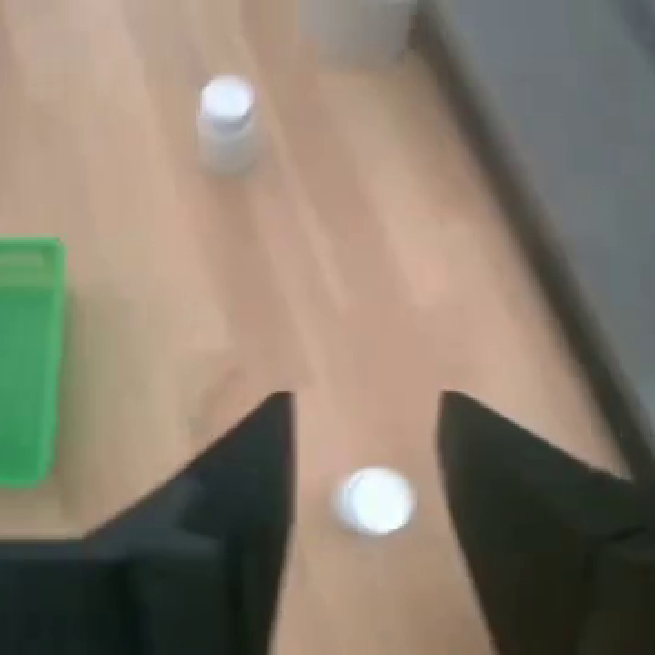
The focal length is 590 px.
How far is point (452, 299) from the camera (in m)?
0.456
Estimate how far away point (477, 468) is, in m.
0.082
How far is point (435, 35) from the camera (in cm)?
50.9
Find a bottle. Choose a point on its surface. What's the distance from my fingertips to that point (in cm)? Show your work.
Where the fingertips would meet: at (355, 428), depth ≈ 10.9 cm
Bottle: at (224, 124), depth ≈ 41.3 cm
Forward = object depth − fingertip depth = 41.3 − 10.9 = 30.4 cm
Right of the fingertips ≈ -6.2 cm
Down from the fingertips ≈ -16.1 cm
Total distance = √(forward² + right² + down²) = √(30.4² + (-6.2)² + (-16.1)²) = 35.0 cm
